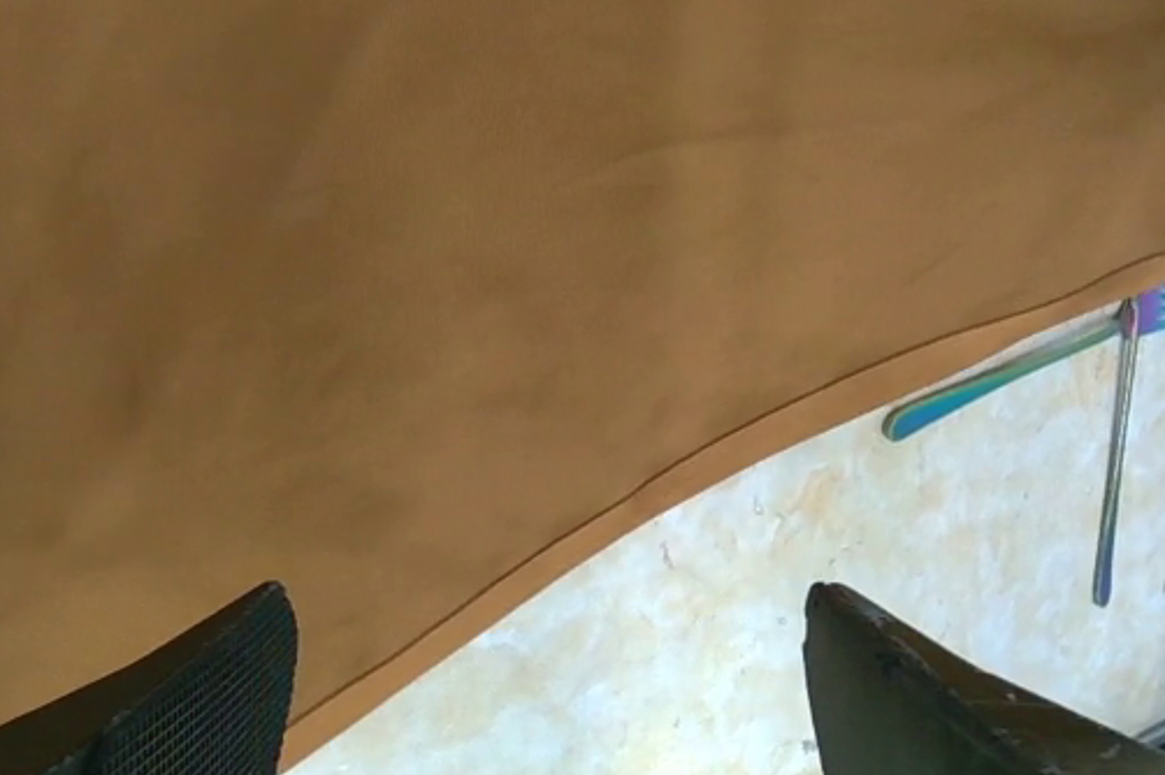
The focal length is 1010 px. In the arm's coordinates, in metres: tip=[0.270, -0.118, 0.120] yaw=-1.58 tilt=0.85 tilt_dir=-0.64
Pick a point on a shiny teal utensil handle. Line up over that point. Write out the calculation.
Shiny teal utensil handle: pixel (954, 397)
Going straight down, the gripper lands at: (296, 480)
Offset right in the picture ≈ 0.250 m
Offset up in the picture ≈ 0.002 m
Picture right, in the arm's axes = (cos(yaw), sin(yaw)) = (cos(-1.58), sin(-1.58)) = (-0.009, -1.000)
Picture up, in the arm's axes = (-sin(yaw), cos(yaw)) = (1.000, -0.009)
Move = offset right × picture right + offset up × picture up = 0.250 × (-0.009, -1.000) + 0.002 × (1.000, -0.009) = (0.000, -0.250) m
Target = tip + move = (0.270, -0.118) + (0.000, -0.250) = (0.270, -0.368) m
Length of the move = √(0.000² + (-0.250)²) = 0.250 m
Lined up already (within 0.02 m)? 0.250 ≥ 0.02, so no
